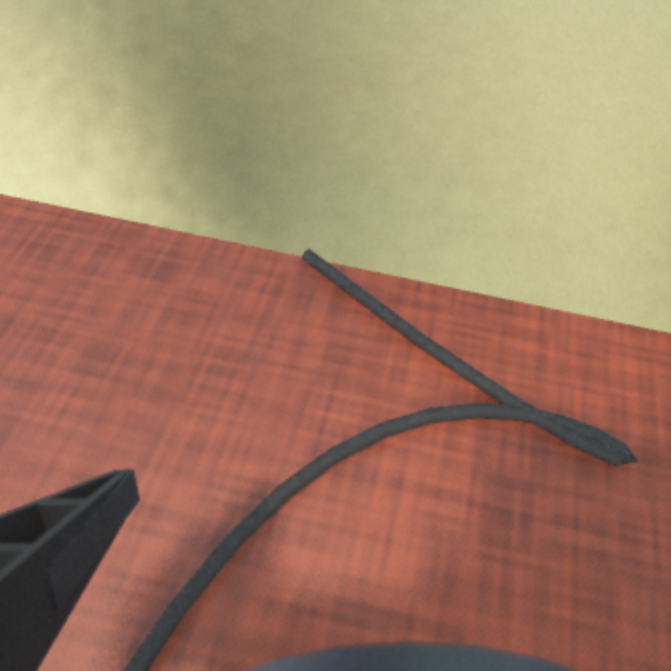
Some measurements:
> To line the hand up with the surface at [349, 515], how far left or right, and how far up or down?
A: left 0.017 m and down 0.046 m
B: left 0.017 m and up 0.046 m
A
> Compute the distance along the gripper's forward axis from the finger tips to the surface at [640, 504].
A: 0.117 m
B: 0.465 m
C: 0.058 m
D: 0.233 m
C
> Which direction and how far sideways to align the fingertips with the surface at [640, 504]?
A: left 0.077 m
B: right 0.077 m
B
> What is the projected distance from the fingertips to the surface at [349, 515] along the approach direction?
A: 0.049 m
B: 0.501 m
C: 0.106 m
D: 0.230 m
A
